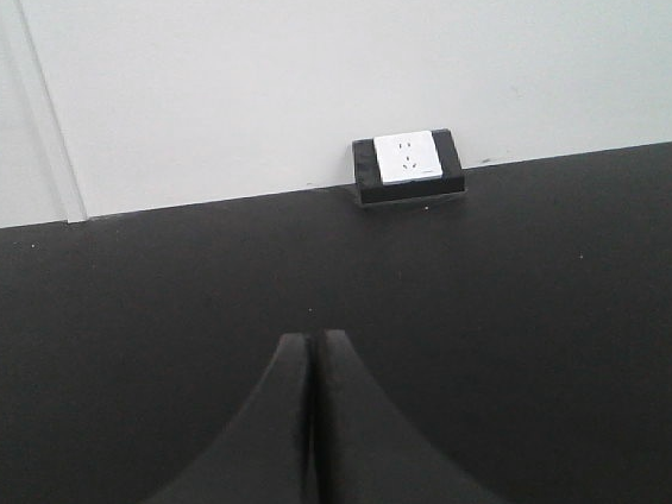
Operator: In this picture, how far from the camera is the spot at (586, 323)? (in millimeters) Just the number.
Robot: 531
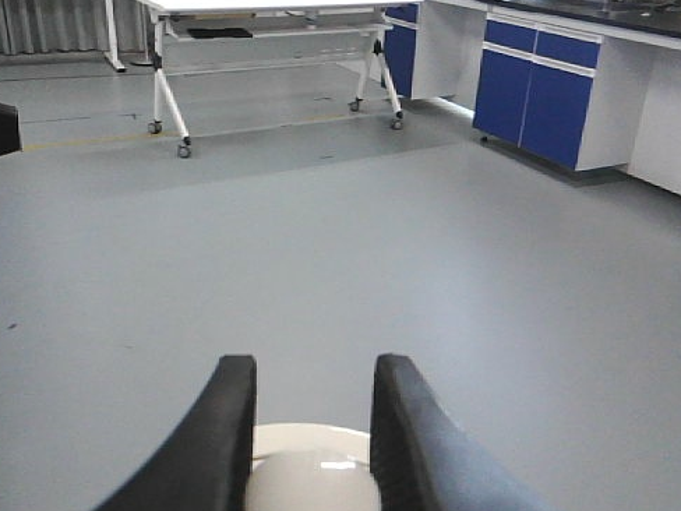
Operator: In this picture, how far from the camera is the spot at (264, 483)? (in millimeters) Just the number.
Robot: 97
